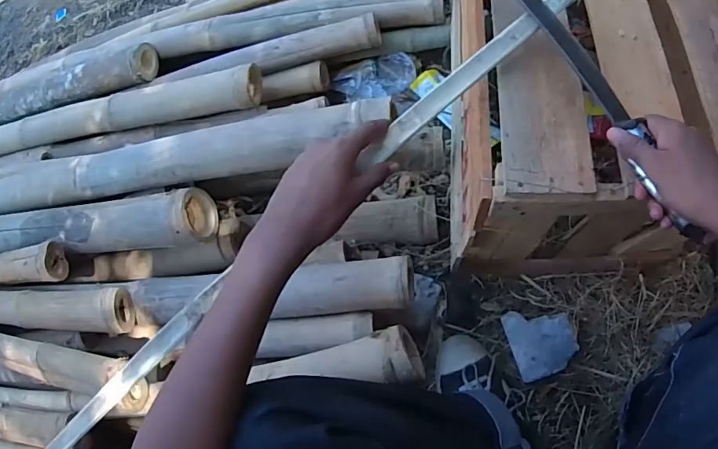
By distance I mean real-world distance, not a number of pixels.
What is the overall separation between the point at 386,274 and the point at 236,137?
283 mm

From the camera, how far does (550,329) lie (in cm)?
68.4

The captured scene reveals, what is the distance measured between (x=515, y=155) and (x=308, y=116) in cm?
30.8

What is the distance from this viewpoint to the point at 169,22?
107.1 centimetres

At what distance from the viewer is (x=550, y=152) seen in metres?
0.415

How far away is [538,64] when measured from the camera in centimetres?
44.8

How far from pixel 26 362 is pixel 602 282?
2.987 ft

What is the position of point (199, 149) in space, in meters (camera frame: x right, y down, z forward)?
(-0.238, -0.105, 0.682)

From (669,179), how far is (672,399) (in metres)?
0.193

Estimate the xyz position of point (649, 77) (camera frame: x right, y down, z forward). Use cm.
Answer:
(31.3, -15.6, 43.7)

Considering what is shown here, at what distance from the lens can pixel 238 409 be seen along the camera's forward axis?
33.7 cm

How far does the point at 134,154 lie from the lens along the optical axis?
726mm

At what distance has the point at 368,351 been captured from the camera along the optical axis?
52.9 cm

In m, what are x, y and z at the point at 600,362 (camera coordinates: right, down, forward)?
(0.377, 0.233, 0.685)

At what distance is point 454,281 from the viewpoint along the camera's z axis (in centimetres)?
81.1

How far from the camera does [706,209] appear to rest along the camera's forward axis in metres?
0.283
